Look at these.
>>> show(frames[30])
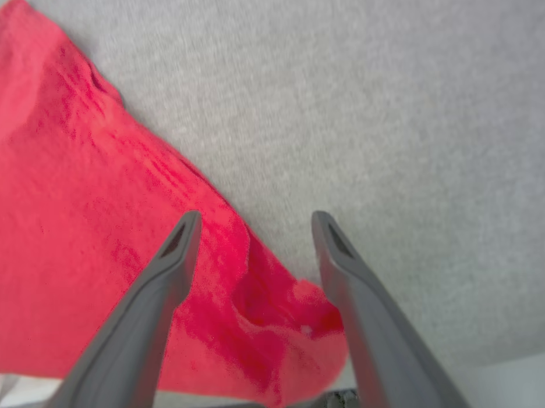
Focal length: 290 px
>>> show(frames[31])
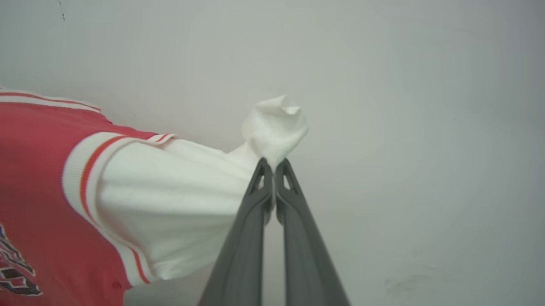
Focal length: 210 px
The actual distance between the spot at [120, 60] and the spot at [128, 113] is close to 82 mm.
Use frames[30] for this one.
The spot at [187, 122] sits 151 mm from the camera.
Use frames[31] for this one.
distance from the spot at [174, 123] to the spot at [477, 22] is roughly 480 mm
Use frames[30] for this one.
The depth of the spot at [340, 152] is 133 mm.
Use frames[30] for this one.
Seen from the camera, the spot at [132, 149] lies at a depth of 143 mm.
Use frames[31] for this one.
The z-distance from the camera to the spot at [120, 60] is 310 mm.
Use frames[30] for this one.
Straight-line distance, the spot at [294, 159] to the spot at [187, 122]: 62 mm.
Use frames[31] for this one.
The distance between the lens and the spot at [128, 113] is 336 mm.
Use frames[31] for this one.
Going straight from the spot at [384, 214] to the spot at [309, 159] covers 175 mm.
